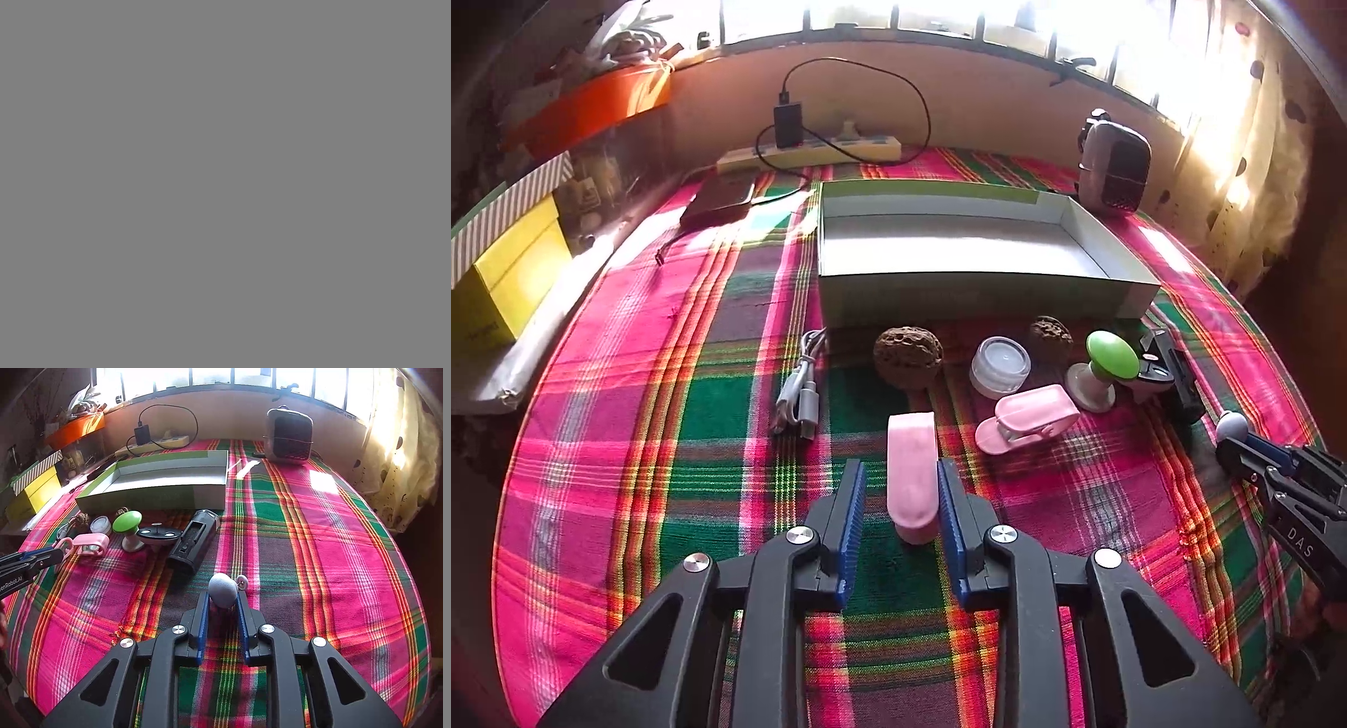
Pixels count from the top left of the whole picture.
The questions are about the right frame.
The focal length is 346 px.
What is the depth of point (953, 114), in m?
0.451
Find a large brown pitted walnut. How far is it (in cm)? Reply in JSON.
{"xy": [908, 356], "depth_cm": 14.7}
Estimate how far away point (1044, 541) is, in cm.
12.0
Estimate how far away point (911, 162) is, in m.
0.408
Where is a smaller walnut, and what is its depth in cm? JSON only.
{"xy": [1050, 335], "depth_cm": 16.5}
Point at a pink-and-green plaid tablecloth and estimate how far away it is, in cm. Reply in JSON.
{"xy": [675, 426], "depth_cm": 14.2}
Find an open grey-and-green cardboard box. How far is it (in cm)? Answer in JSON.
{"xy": [978, 292], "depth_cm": 17.9}
